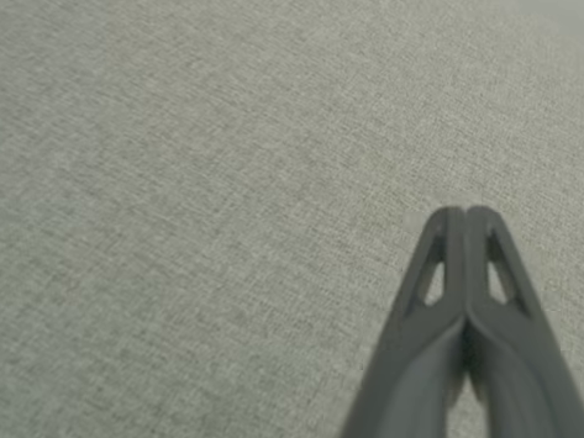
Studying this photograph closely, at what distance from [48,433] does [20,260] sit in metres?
0.048

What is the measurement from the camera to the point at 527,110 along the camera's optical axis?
0.285 meters

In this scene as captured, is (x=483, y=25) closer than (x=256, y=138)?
No

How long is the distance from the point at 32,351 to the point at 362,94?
5.90 inches

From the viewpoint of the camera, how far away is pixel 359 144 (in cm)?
23.7

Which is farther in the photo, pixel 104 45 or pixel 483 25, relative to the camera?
pixel 483 25

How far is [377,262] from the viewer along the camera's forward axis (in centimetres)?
20.4

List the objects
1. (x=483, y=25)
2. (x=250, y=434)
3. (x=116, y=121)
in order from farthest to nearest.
1. (x=483, y=25)
2. (x=116, y=121)
3. (x=250, y=434)

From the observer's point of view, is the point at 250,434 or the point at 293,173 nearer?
the point at 250,434

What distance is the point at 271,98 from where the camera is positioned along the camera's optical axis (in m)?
0.242

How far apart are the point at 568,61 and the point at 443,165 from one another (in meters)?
0.166

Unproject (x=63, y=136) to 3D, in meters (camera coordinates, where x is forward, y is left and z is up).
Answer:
(0.212, 0.068, 0.026)

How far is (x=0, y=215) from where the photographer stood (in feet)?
0.631

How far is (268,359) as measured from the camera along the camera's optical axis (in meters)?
0.178

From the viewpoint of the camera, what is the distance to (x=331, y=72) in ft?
0.860

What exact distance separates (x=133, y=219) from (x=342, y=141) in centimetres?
7.9

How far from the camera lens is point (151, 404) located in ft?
0.549

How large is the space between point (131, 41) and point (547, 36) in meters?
0.251

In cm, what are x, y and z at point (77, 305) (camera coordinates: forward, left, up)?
(18.0, 5.3, -2.2)

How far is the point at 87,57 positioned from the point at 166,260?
0.090 meters

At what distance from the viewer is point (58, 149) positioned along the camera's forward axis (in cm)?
20.9

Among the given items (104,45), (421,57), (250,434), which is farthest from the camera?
(421,57)

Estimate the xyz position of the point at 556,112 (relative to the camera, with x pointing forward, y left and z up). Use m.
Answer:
(0.291, -0.134, 0.055)
